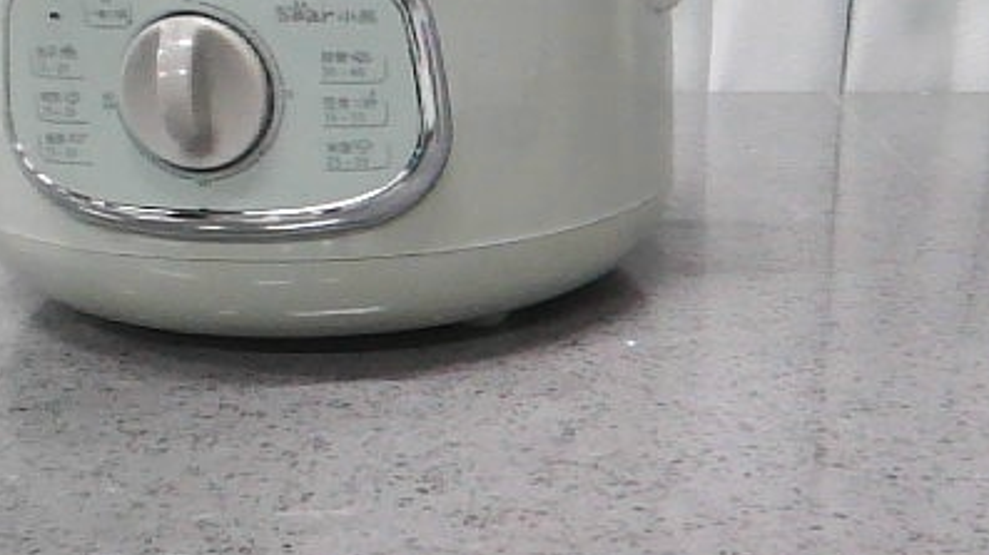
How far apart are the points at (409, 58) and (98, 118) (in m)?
0.09
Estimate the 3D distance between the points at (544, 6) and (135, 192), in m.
0.12
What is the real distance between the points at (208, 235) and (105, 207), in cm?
2.7
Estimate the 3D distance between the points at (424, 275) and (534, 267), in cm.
3.7
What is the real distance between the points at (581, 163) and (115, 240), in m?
0.14
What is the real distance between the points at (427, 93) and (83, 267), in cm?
11.4
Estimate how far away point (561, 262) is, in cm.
37.7
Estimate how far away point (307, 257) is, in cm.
34.0
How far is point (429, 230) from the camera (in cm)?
34.7
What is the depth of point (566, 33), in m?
0.35
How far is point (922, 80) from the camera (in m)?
0.84
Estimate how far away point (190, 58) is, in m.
0.31
